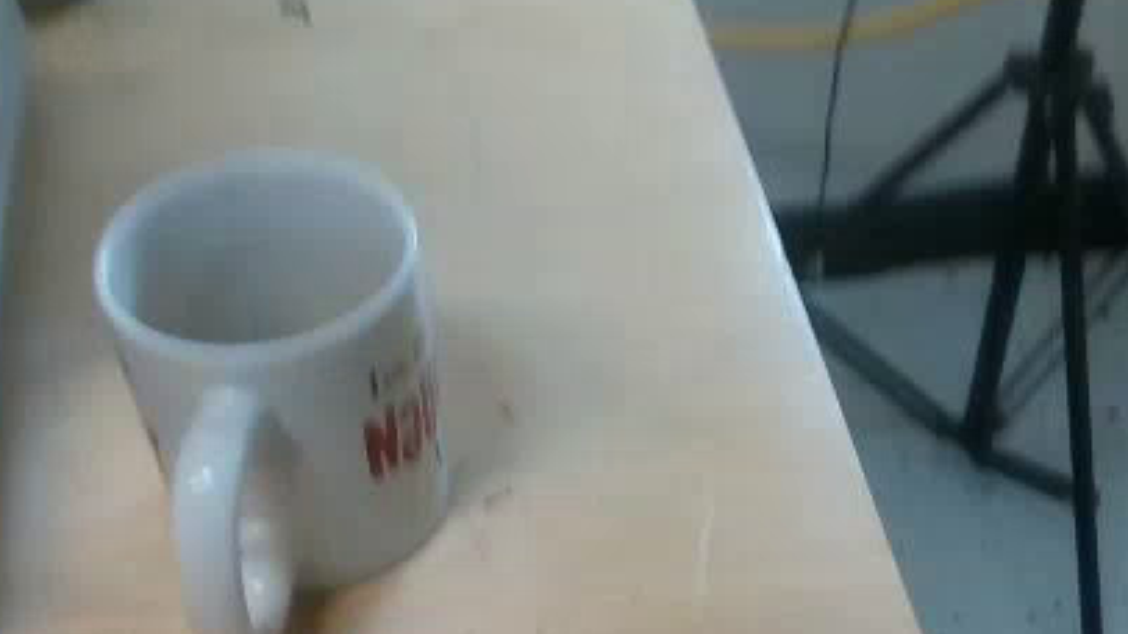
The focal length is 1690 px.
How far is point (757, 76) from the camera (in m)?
1.52
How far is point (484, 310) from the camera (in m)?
0.56
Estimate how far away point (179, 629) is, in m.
0.47
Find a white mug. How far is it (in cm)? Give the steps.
Position in the image: (262, 285)
Edge pixels: (226, 156), (347, 581)
Apparent span = sqrt((347 - 226)**2 + (581 - 156)**2) = 442 px
Real span ~ 12.1 cm
Depth = focal length * real span / apparent span = 1690 * 12.1 / 442 = 46.3 cm
